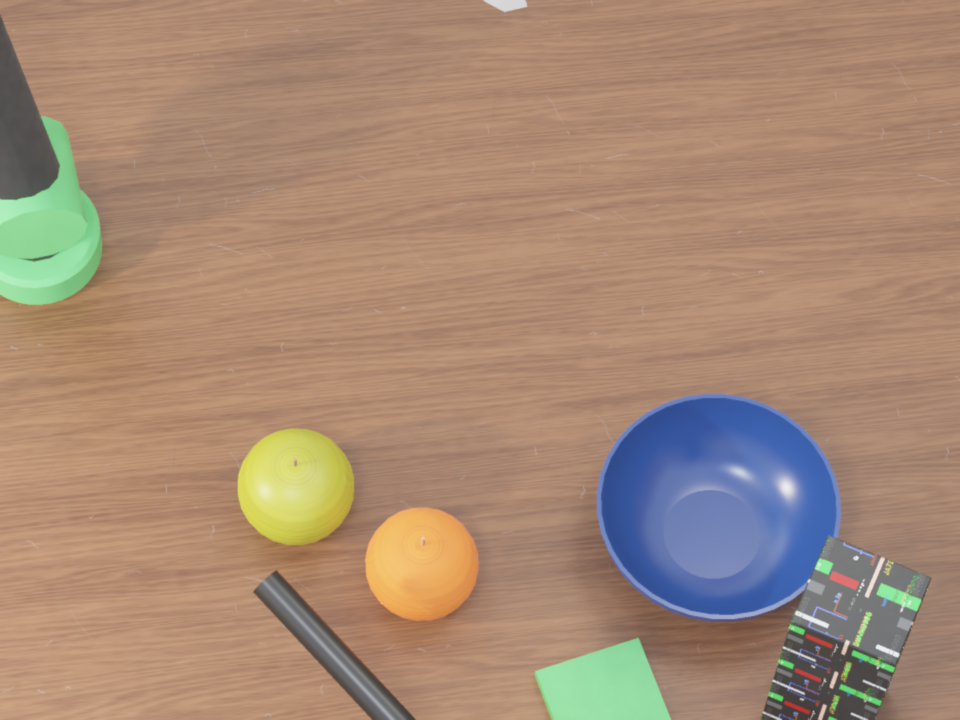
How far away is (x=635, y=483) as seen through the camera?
247.8cm

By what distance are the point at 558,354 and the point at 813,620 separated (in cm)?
38.3

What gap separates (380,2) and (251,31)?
101mm

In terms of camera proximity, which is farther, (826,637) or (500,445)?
(500,445)

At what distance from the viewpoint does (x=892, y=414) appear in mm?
2528

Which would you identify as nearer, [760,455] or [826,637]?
[826,637]

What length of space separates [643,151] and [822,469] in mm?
306

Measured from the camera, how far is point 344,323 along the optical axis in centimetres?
254.6

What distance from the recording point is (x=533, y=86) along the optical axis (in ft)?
8.65

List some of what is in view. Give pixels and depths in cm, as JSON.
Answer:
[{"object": "box", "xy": [845, 636], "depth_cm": 223.1}]

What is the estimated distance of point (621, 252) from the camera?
257.8cm

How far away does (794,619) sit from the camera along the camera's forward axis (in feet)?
7.33

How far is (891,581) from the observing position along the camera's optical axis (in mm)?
2248

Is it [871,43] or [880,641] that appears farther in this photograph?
[871,43]

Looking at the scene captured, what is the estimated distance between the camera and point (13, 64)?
7.550 feet

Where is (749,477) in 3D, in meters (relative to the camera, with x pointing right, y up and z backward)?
(0.192, -0.084, -2.494)

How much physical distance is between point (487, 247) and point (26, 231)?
1.134 feet

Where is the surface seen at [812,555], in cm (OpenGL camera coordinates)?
(23.2, -13.6, -244.7)
